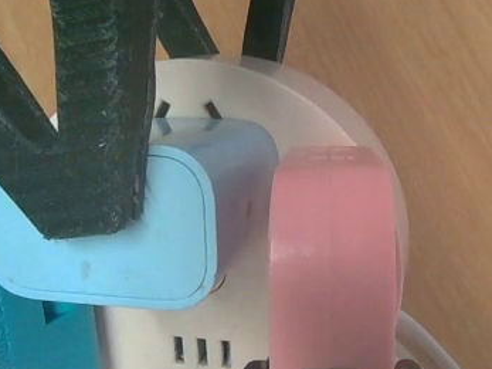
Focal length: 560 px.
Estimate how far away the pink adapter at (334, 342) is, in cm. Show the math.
Physical size ≈ 1.7 cm
Edges: (270, 342), (394, 342)
Apparent size = 394 - 270 = 124 px
Depth = focal length * physical size / apparent size = 560 * 1.7 / 124 = 7.7 cm
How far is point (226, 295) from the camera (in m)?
0.141
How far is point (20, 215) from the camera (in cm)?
9.4
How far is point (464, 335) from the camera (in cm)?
31.4
